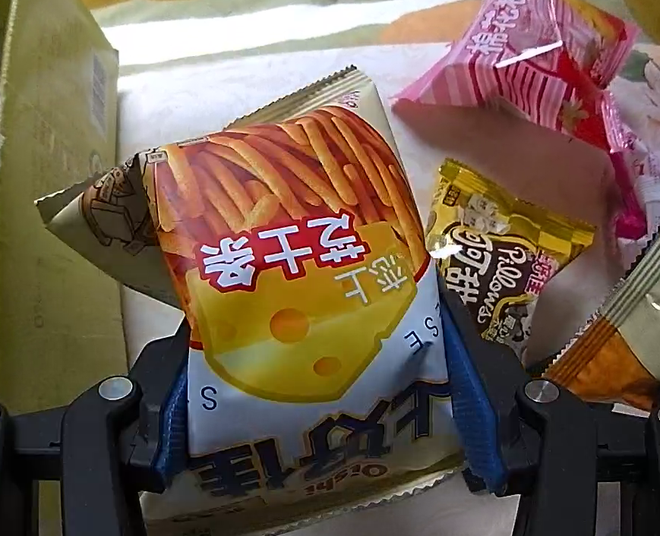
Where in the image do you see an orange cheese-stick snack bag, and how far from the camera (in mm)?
x=301, y=265, 96 mm
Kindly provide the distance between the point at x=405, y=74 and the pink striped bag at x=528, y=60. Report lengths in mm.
about 82 mm
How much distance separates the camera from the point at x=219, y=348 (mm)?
about 89 mm
